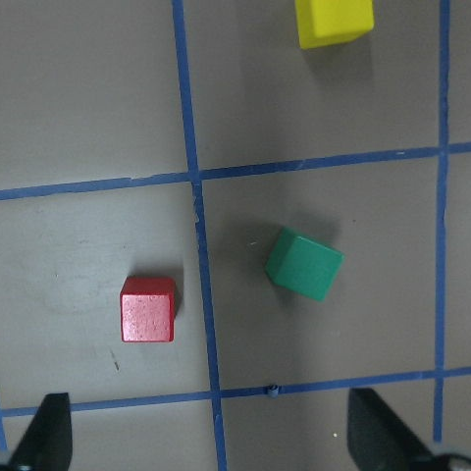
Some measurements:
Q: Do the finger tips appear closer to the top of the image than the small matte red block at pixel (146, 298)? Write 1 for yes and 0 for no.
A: 0.
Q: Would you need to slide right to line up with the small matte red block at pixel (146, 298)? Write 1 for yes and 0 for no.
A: 0
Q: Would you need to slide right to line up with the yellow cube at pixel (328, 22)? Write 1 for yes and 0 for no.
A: 1
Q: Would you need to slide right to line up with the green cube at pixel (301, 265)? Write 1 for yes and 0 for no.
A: 1
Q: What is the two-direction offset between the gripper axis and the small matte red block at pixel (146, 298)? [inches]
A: Move the gripper 1.4 inches to the left and 1.1 inches down.
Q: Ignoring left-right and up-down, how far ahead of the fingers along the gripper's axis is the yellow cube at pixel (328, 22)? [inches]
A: 9.3 inches along the approach axis.
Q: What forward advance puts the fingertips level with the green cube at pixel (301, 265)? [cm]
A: I'd say 25.2 centimeters.
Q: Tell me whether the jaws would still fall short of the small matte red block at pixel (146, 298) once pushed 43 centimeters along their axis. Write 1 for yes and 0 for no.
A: 0
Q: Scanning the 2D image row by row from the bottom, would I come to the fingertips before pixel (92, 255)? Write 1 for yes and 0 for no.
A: 1.
